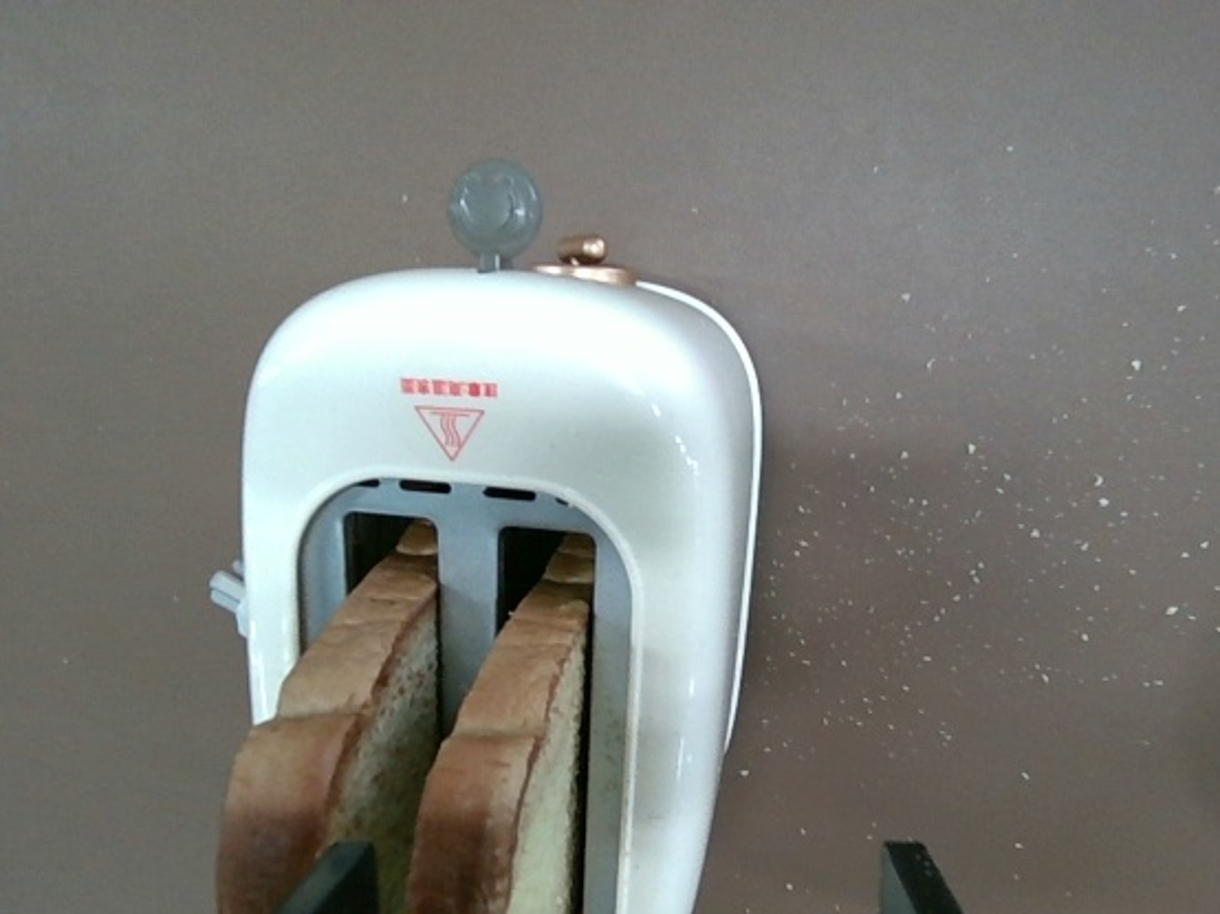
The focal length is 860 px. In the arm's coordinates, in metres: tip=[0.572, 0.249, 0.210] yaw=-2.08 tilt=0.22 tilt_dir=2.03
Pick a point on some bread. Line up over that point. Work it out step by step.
Bread: pixel (494, 838)
Going straight down, the gripper lands at: (674, 719)
Error right in the picture: about -0.024 m
Error up in the picture: about 0.008 m (as if seen from straight overhead; perspective puts the point's pixel below the landing spot)
Picture right, in the arm's axes = (cos(yaw), sin(yaw)) = (cos(-2.08), sin(-2.08)) = (-0.487, -0.873)
Picture up, in the arm's axes = (-sin(yaw), cos(yaw)) = (0.873, -0.487)
Move = error right * picture right + error up * picture up = -0.024 * (-0.487, -0.873) + 0.008 * (0.873, -0.487) = (0.019, 0.017) m
Target = tip + move = (0.572, 0.249) + (0.019, 0.017) = (0.591, 0.266) m
Length of the move = sqrt(0.019^2 + 0.017^2) = 0.025 m
Already lined up (within 0.02 m)? 0.025 >= 0.02, so no
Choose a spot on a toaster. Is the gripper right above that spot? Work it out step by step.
Toaster: pixel (505, 406)
Going straight down, the gripper lands at: (674, 719)
Error right in the picture: about -0.039 m
Error up in the picture: about 0.080 m
Picture right, in the arm's axes = (cos(yaw), sin(yaw)) = (cos(-2.08), sin(-2.08)) = (-0.487, -0.873)
Picture up, in the arm's axes = (-sin(yaw), cos(yaw)) = (0.873, -0.487)
Move = error right * picture right + error up * picture up = -0.039 * (-0.487, -0.873) + 0.080 * (0.873, -0.487) = (0.089, -0.005) m
Target = tip + move = (0.572, 0.249) + (0.089, -0.005) = (0.661, 0.244) m
Length of the move = sqrt(0.089^2 + (-0.005)^2) = 0.089 m
Lined up (within 0.02 m)? 0.089 >= 0.02, so no
